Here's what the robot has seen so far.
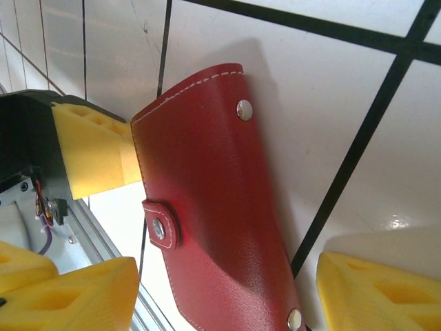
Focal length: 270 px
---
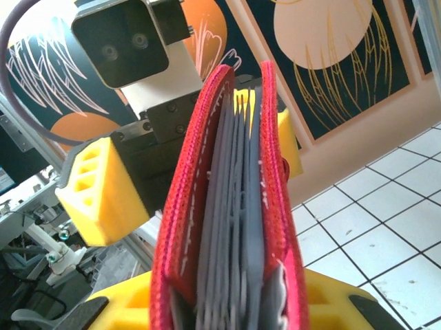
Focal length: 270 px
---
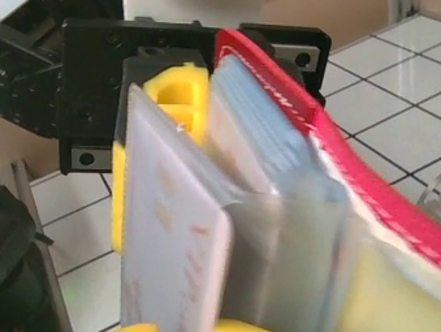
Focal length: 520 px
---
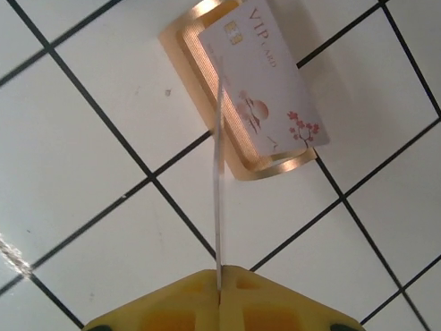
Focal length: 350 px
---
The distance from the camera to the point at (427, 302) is 302 millimetres.
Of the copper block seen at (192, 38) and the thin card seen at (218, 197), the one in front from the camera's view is the copper block.
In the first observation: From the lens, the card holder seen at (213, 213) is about 96 millimetres away.
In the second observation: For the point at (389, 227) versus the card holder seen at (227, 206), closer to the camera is the card holder seen at (227, 206).
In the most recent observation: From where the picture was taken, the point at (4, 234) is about 217 millimetres away.
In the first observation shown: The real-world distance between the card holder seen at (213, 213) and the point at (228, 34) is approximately 66 millimetres.
